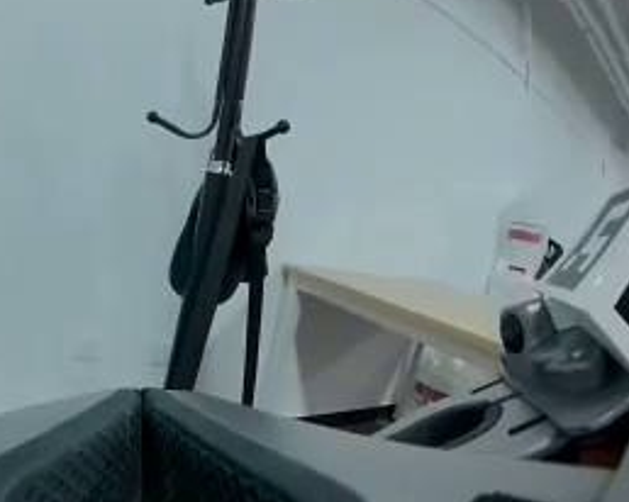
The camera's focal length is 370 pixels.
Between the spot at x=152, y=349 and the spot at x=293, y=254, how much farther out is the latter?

The distance from the camera to the spot at x=293, y=254 exceeds that to the spot at x=152, y=349 by 0.33m.

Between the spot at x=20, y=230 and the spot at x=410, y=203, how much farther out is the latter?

The distance from the camera to the spot at x=410, y=203 exceeds that to the spot at x=20, y=230 by 1.12m.

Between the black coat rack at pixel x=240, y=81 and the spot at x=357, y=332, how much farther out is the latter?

The distance from the camera to the spot at x=357, y=332 exceeds that to the black coat rack at pixel x=240, y=81 by 1.24m.

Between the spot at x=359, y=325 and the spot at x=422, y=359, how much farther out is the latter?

The distance from the camera to the spot at x=422, y=359 exceeds that to the spot at x=359, y=325 by 0.31m.

